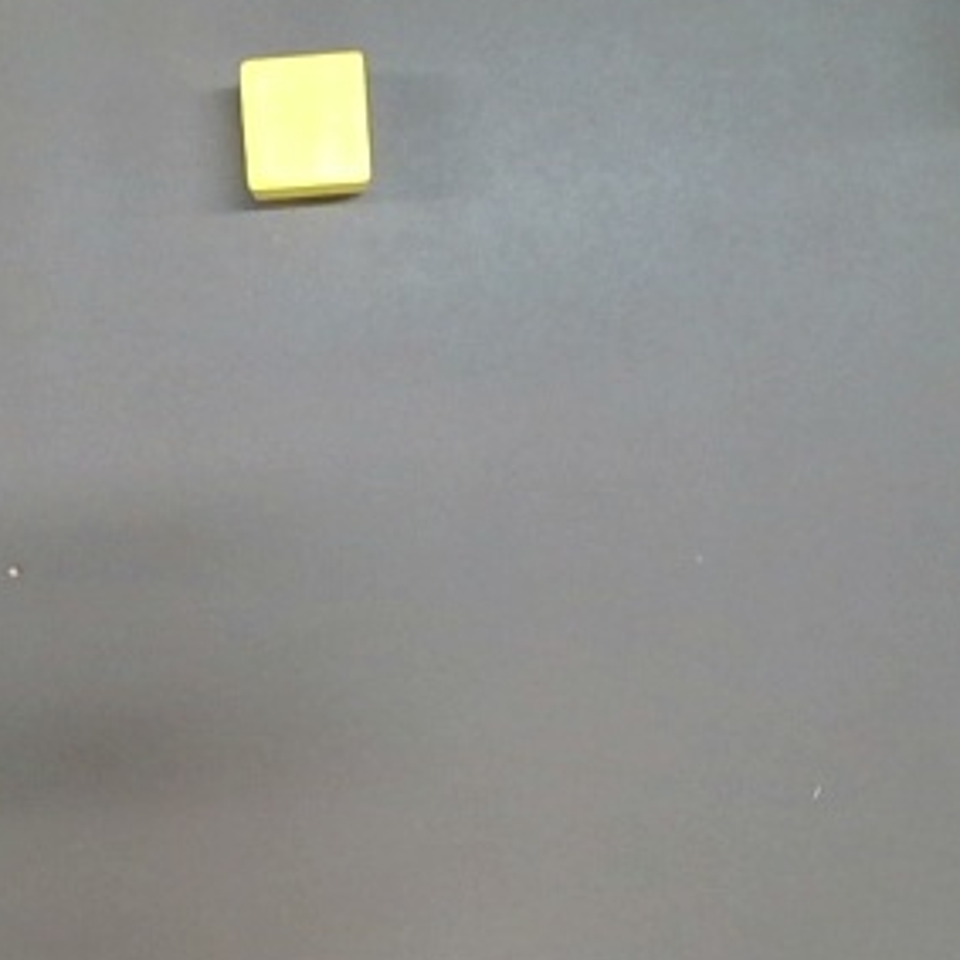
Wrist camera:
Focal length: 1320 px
will need to grip the yellow block, how wide is it
That'd be about 4.8 cm.
